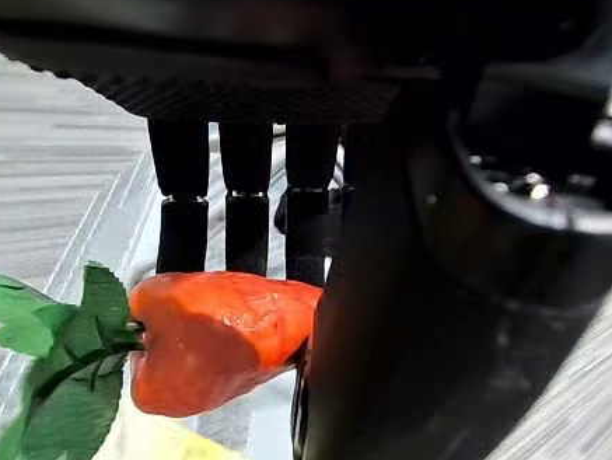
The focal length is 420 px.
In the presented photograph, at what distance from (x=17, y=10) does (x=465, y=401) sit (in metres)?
0.076

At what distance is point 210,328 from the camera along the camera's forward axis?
10.7 cm

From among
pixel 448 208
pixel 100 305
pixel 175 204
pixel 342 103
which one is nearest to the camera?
pixel 448 208

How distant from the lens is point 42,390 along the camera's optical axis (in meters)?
0.101

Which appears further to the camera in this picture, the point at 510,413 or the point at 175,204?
the point at 175,204

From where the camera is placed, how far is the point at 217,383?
105mm

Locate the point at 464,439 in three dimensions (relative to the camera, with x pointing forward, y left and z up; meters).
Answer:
(0.067, -0.024, -0.032)

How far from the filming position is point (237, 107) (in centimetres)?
8.2

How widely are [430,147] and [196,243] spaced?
0.385 feet

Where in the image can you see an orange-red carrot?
(220, 334)

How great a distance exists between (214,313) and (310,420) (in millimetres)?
42

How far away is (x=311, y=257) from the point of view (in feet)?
0.562

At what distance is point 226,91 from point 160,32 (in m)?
0.023

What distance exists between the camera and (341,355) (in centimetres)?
6.8

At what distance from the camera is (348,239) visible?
2.50 inches

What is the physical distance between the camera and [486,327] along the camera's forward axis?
54 mm

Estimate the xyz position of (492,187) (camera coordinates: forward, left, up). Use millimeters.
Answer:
(48, -20, 5)
